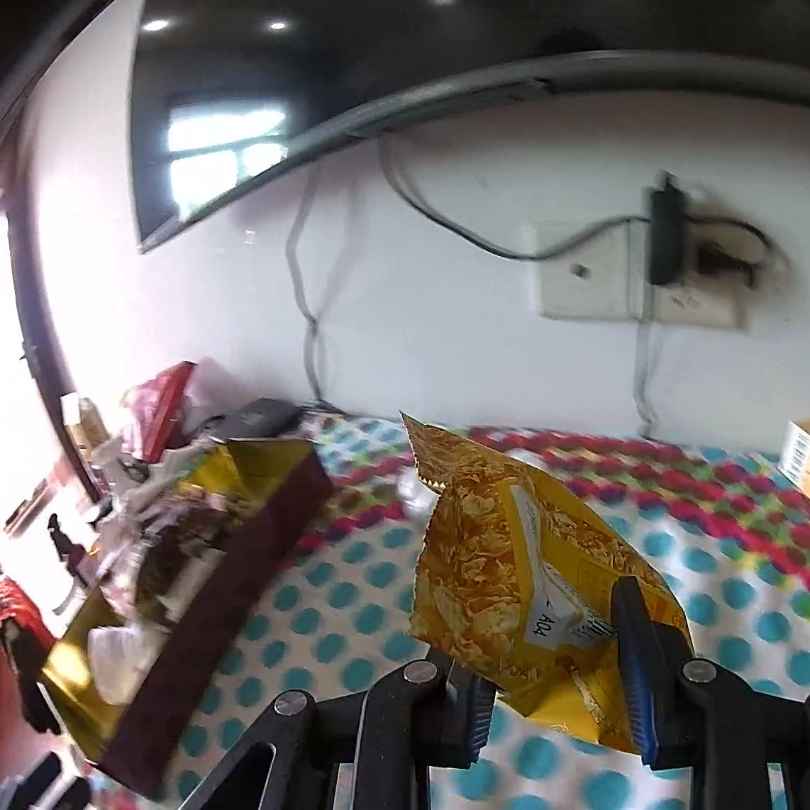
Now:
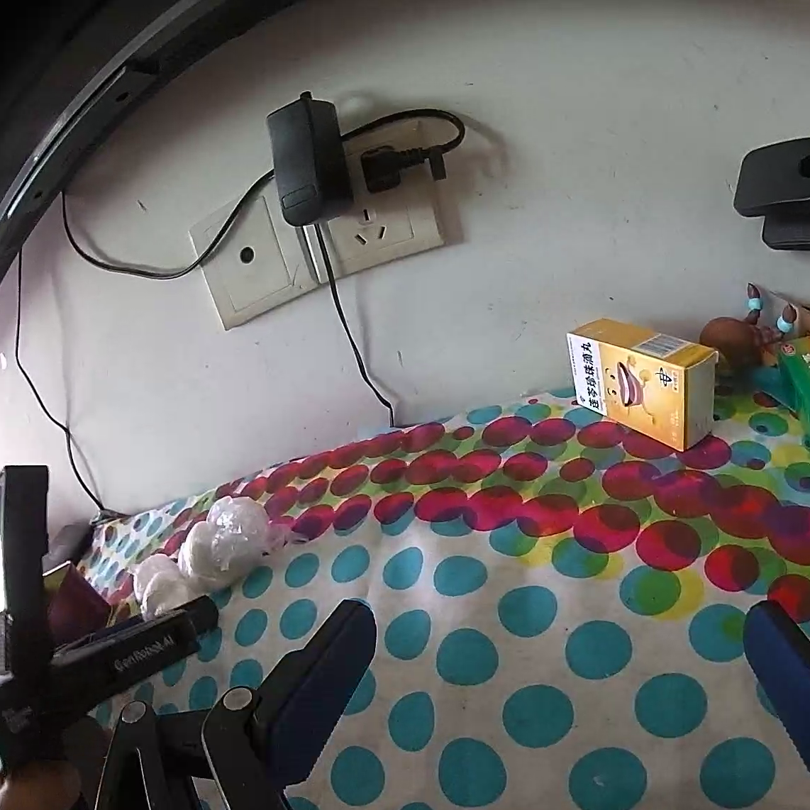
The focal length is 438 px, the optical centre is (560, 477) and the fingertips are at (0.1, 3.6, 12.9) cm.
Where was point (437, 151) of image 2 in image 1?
[751, 265]
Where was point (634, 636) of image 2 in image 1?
[792, 625]
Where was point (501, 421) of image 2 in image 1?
[727, 464]
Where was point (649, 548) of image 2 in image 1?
out of view
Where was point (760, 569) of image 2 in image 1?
out of view
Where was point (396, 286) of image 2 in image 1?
[686, 342]
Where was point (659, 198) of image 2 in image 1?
out of view
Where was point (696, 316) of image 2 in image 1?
out of view
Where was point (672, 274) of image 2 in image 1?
out of view
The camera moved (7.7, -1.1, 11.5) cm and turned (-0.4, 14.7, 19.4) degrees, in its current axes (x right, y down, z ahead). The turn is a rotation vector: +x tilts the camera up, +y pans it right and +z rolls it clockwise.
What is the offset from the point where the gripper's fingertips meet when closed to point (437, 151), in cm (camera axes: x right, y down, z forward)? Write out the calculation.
Same point in image 1: (751, 265)
Lens distortion: too large to triangulate
Depth by eye: about 17.8 cm
Right of the camera: about -6.5 cm
Down from the camera: about -17.3 cm
Offset = (right, down, depth) - fingertips = (-6.5, -17.3, 17.8) - (0.1, 3.6, 12.9) = (-6.6, -20.9, 4.9) cm
Would the fingertips close on that exact spot? no
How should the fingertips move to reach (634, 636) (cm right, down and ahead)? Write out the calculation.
Same point in image 1: (792, 625)
Lens distortion: significant, but it mostly cancels in the depth
Corrected for the turn = (792, 625) rotated by (0.4, -14.7, -19.4) degrees = (695, 548)
Disparity in y = 548 - 636 = -88 px
Pixels from centre = 548 - 477 = 71 px
Depth = (focal length * move down - pixels from centre * move ahead) / disparity = (438 * (-1.1) - 71 * 11.5) / (-88) = (-481.8 - 816.5) / (-88) = -1298.3 / (-88) = 14.8 cm
Right of the camera: about 2.7 cm
Down from the camera: about 5.7 cm
Offset = (right, down, depth) - fingertips = (2.7, 5.7, 14.8) - (0.1, 3.6, 12.9) = (2.6, 2.1, 1.9) cm
Would the fingertips close on that exact spot? no
